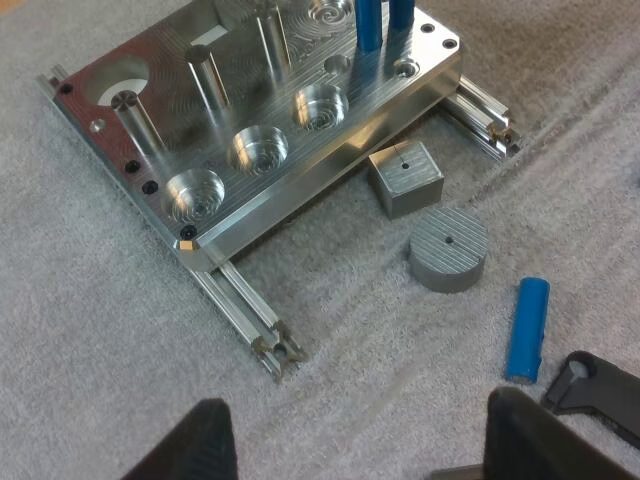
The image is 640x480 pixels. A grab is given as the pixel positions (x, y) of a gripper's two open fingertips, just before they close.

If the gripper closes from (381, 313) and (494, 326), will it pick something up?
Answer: No

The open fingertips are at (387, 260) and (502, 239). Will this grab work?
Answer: Yes

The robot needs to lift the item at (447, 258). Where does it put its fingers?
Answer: [[393, 248], [500, 263]]

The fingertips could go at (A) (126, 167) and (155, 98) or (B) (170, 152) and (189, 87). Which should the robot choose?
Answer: A

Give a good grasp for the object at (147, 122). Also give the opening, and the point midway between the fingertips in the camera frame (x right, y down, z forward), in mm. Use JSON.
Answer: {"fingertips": [[115, 145], [169, 118]], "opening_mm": 39, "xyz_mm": [-123, -77, 396]}

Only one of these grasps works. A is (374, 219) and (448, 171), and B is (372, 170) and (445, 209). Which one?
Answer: A

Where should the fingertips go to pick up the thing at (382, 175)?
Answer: [[368, 217], [438, 157]]

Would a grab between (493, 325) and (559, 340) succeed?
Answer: Yes

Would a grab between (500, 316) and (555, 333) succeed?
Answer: Yes

